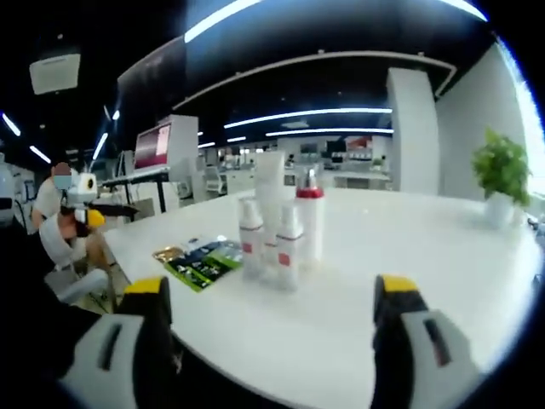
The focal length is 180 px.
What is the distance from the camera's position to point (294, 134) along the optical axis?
5169 mm

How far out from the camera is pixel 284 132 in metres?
5.182

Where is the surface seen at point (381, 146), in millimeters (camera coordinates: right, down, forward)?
(3273, -1674, 4461)

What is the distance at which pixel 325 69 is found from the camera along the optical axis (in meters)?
2.601

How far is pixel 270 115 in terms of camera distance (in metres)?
4.813

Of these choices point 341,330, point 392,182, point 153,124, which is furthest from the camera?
point 392,182

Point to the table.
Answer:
(444, 256)

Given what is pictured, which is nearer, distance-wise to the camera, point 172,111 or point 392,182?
point 392,182

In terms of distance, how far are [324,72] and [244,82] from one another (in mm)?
1740

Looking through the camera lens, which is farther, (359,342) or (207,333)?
(207,333)

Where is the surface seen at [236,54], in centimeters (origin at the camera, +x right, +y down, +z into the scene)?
(-58.2, -239.9, 214.3)

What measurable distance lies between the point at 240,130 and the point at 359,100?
368.2 centimetres

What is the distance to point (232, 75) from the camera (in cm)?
278.7

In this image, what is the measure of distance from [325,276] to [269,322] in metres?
0.123

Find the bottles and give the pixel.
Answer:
[281, 227]

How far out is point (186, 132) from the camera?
14.102 feet

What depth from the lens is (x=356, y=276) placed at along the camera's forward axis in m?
0.244

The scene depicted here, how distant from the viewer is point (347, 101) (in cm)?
385.0

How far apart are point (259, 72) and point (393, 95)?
2.575 meters
